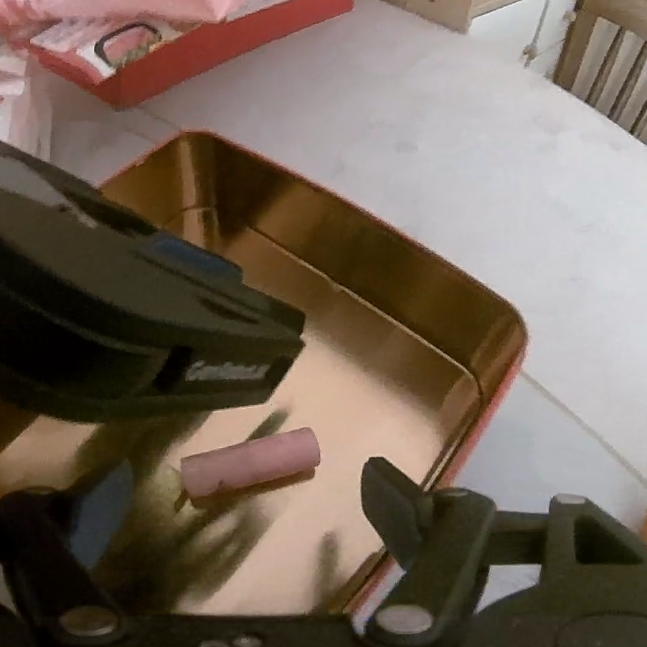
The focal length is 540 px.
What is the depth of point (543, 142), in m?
0.346
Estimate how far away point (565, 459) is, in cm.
21.9
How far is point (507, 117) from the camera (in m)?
0.359
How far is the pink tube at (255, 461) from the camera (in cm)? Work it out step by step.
Physical span: about 5.4 cm
Edge pixels: (181, 480), (318, 446)
Apparent span = sqrt((318 - 181)^2 + (480 - 446)^2) = 141 px
Depth = focal length * physical span / apparent span = 540 * 5.4 / 141 = 20.7 cm
